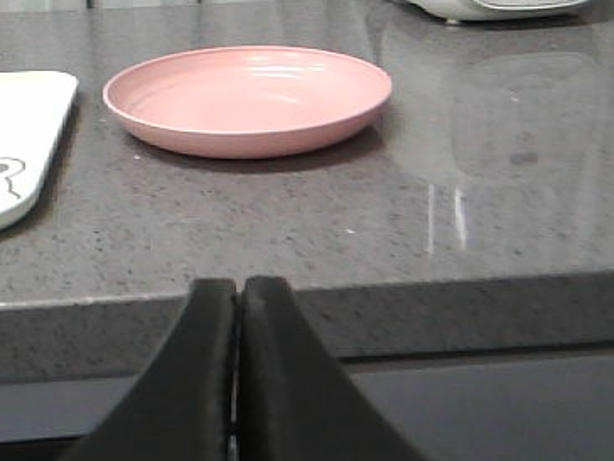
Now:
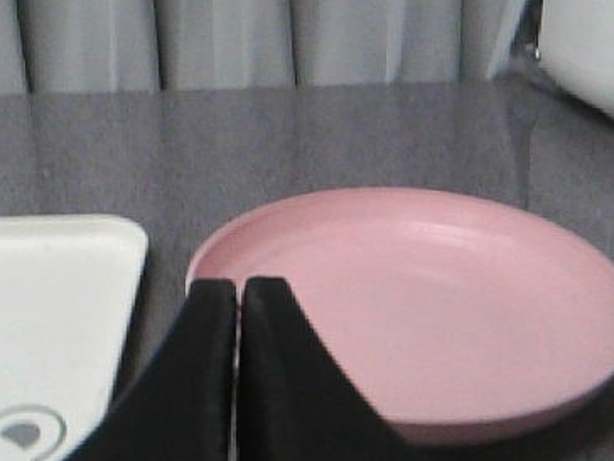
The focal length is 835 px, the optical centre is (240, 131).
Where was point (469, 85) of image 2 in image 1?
[336, 0]
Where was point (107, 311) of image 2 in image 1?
[49, 118]
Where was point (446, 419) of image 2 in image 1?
[257, 131]
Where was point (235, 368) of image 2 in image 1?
on the gripper
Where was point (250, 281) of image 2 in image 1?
on the gripper
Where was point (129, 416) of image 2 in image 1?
on the gripper
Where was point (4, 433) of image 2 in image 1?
out of view
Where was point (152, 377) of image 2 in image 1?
on the gripper
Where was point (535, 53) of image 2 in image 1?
out of view
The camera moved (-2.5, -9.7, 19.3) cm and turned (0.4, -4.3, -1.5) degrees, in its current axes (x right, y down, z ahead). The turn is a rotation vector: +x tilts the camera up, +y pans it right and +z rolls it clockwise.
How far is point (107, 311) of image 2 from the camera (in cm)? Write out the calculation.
Same point in image 1: (49, 118)
Lens distortion: small
Corrected for the turn = (49, 118) rotated by (-0.4, 4.3, 1.5) degrees = (114, 120)
Disparity in y = 120 - 311 = -191 px
Pixels from centre = 120 - 131 = -11 px
Depth = (focal length * move down - pixels from centre * move ahead) / disparity = (835 * (-9.7) - (-11) * 19.3) / (-191) = (-8099.5 - (-212.3)) / (-191) = -7887.2 / (-191) = 41.3 cm
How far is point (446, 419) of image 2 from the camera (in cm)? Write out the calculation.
Same point in image 1: (257, 131)
Lens distortion: small
Corrected for the turn = (257, 131) rotated by (-0.4, 4.3, 1.5) degrees = (320, 138)
Disparity in y = 138 - 419 = -281 px
Pixels from centre = 138 - 131 = 7 px
Depth = (focal length * move down - pixels from centre * move ahead) / disparity = (835 * (-9.7) - 7 * 19.3) / (-281) = (-8099.5 - 135.1) / (-281) = -8234.6 / (-281) = 29.3 cm
